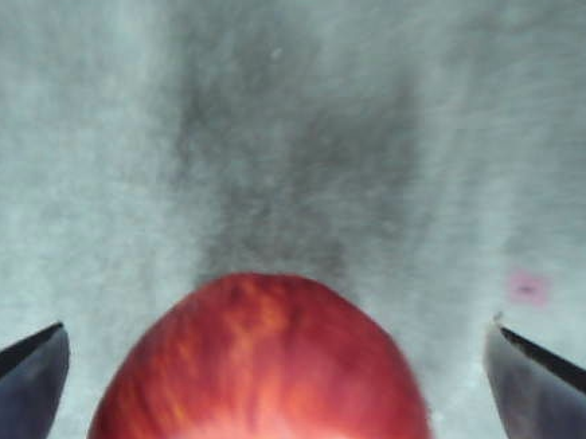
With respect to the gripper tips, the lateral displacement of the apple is 0.4 cm to the left.
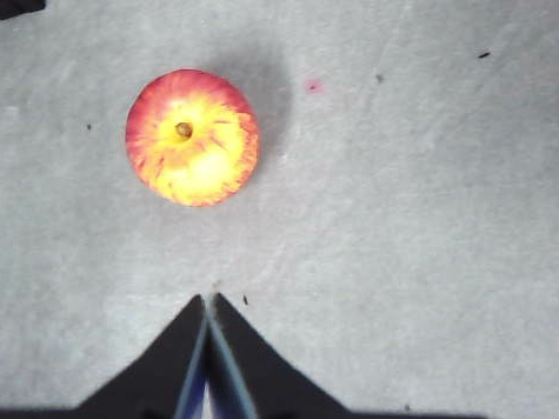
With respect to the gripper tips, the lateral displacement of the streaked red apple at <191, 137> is 1.0 cm to the left.
